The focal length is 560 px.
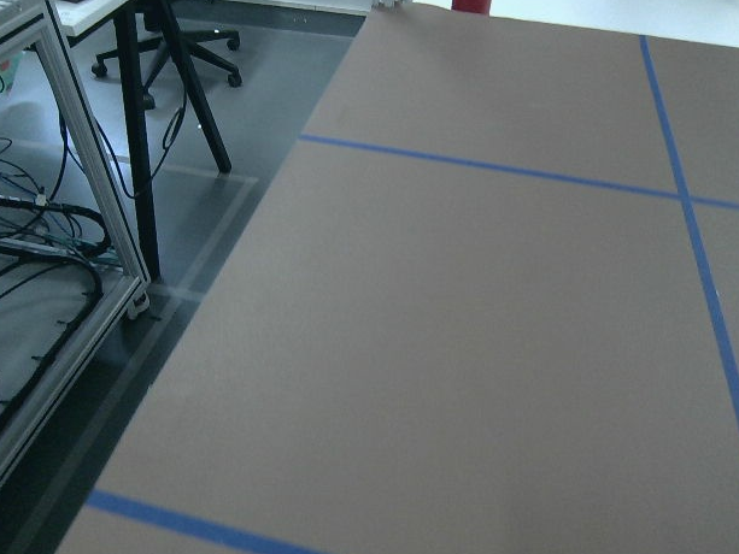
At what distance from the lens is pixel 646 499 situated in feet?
1.125

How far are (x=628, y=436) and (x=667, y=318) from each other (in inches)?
4.76

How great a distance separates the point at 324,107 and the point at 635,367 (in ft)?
1.397

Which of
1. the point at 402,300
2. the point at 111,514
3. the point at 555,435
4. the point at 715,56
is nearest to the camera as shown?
the point at 111,514

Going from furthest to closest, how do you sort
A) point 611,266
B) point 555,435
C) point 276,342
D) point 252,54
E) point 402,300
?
point 252,54
point 611,266
point 402,300
point 276,342
point 555,435

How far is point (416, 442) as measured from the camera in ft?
1.198

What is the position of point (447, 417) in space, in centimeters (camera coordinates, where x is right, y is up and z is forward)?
(5.3, -9.5, 37.8)

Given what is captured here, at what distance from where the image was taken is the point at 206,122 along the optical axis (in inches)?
69.56

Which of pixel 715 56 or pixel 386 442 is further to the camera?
pixel 715 56

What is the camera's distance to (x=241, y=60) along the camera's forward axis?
8.235 ft

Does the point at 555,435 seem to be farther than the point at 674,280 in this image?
No

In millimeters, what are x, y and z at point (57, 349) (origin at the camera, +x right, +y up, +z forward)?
(-711, -166, 1271)

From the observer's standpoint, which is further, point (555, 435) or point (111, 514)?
point (555, 435)

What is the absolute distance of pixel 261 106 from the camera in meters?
2.257

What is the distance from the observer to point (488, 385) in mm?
397

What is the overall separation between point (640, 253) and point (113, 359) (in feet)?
4.205

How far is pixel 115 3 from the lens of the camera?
1.152 meters

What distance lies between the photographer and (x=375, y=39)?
2.534 feet

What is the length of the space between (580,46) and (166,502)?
0.765m

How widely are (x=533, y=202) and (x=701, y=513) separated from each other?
0.298 m

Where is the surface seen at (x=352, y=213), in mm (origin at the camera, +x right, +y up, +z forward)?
(-16, 59, 518)

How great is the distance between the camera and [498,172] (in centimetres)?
57.2

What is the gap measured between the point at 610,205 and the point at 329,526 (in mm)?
398
